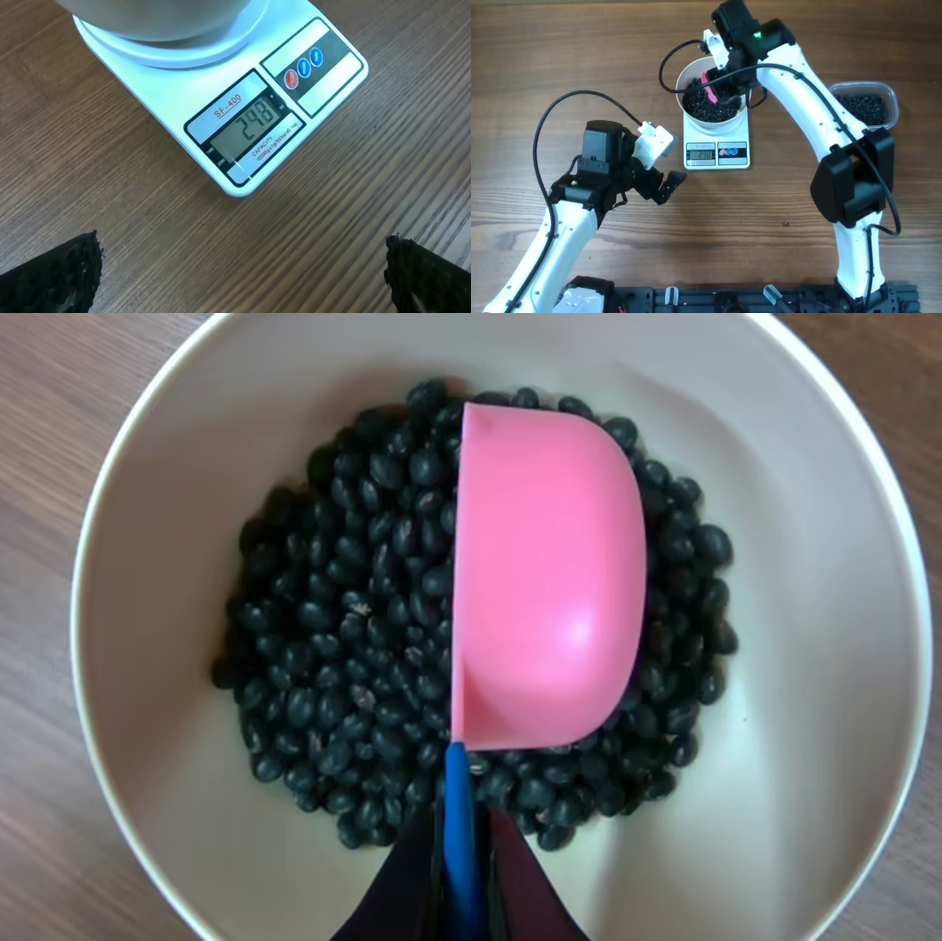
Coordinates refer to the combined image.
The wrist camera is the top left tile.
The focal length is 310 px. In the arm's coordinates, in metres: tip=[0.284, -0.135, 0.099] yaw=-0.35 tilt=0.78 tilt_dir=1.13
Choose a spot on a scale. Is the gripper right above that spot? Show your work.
Scale: at (339, 77)
Spot straight below the gripper: (231, 248)
Gap right in the image ≈ 0.077 m
Gap up in the image ≈ 0.124 m
Image right, in the arm's axes = (cos(yaw), sin(yaw)) = (cos(-0.35), sin(-0.35)) = (0.939, -0.343)
Image up, in the arm's axes = (-sin(yaw), cos(yaw)) = (0.343, 0.939)
Move = gap right · image right + gap up · image up = 0.077 · (0.939, -0.343) + 0.124 · (0.343, 0.939) = (0.115, 0.090) m
Goal = tip + move = (0.284, -0.135) + (0.115, 0.090) = (0.399, -0.045) m
Distance to move = √(0.115² + 0.090²) = 0.146 m
Lined up (within 0.02 m)? 0.146 ≥ 0.02, so no
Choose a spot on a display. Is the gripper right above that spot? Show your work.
Display: at (251, 124)
Spot straight below the gripper: (231, 248)
Gap right in the image ≈ 0.010 m
Gap up in the image ≈ 0.081 m
Image right, in the arm's axes = (cos(yaw), sin(yaw)) = (cos(-0.35), sin(-0.35)) = (0.939, -0.343)
Image up, in the arm's axes = (-sin(yaw), cos(yaw)) = (0.343, 0.939)
Move = gap right · image right + gap up · image up = 0.010 · (0.939, -0.343) + 0.081 · (0.343, 0.939) = (0.037, 0.073) m
Goal = tip + move = (0.284, -0.135) + (0.037, 0.073) = (0.321, -0.062) m
Distance to move = √(0.037² + 0.073²) = 0.082 m
Lined up (within 0.02 m)? 0.082 ≥ 0.02, so no
